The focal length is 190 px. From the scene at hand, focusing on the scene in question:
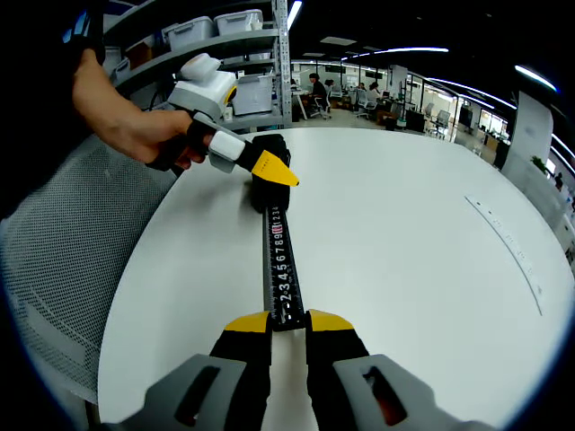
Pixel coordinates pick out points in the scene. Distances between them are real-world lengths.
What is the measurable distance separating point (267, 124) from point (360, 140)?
65.7 cm

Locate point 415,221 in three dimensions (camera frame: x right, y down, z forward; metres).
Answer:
(0.166, -0.001, 0.214)

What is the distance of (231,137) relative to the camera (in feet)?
0.57

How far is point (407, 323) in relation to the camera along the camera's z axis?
0.12m

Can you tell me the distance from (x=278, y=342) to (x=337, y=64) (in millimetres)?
6815

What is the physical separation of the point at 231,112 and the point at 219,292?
1186 mm

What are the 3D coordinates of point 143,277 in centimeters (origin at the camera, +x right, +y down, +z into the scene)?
(-16.9, 6.3, 16.3)

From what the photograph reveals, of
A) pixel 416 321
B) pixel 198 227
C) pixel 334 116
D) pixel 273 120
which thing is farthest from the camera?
pixel 334 116

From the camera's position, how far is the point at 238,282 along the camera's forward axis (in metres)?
0.16

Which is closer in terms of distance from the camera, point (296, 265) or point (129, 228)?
point (296, 265)

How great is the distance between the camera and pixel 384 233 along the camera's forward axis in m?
0.20

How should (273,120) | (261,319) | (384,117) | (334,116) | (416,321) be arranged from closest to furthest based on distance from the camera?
(261,319) → (416,321) → (273,120) → (384,117) → (334,116)

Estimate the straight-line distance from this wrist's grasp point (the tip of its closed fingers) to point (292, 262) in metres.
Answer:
0.04

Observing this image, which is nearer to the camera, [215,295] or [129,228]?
[215,295]

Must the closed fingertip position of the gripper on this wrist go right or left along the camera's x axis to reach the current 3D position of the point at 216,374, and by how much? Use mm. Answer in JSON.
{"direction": "left", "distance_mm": 30}

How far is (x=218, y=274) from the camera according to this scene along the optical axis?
6.71 inches

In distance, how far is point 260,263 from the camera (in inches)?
7.06

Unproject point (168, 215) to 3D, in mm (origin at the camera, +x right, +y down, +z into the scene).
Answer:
(-187, -9, 247)

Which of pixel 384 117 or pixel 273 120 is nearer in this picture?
pixel 273 120

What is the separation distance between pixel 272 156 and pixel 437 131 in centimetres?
557.9

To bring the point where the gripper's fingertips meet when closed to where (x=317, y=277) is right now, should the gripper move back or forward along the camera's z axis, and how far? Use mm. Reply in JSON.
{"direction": "forward", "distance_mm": 40}

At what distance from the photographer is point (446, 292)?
5.25 inches

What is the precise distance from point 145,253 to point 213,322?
14.3 cm

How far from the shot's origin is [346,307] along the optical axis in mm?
140

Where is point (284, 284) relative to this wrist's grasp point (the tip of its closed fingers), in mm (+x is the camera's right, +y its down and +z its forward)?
(-9, -14, 16)

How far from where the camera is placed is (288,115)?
36.34 inches

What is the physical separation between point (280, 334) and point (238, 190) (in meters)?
0.22
